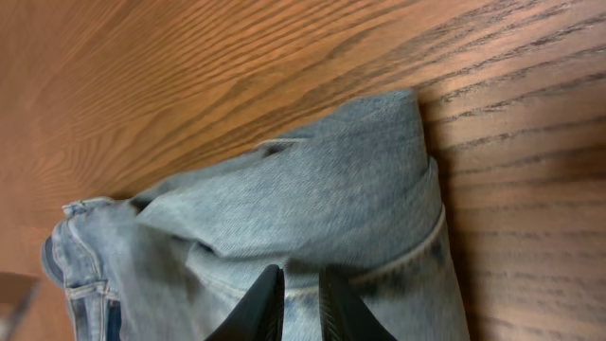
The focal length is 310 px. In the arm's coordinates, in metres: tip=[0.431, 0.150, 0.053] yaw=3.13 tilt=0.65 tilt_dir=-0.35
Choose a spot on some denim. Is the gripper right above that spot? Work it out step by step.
Denim: at (312, 189)
Where the gripper would land: (339, 250)
Error right in the image ≈ -0.011 m
Error up in the image ≈ 0.022 m
Image right, in the arm's axes = (cos(yaw), sin(yaw)) = (cos(3.13), sin(3.13)) = (-1.000, 0.012)
Image up, in the arm's axes = (-sin(yaw), cos(yaw)) = (-0.012, -1.000)
Move = error right × image right + error up × image up = -0.011 × (-1.000, 0.012) + 0.022 × (-0.012, -1.000) = (0.011, -0.022) m
Goal = tip + move = (0.431, 0.150) + (0.011, -0.022) = (0.442, 0.128) m
Length of the move = √(0.011² + (-0.022)²) = 0.025 m
Lined up (within 0.02 m)? 0.025 ≥ 0.02, so no
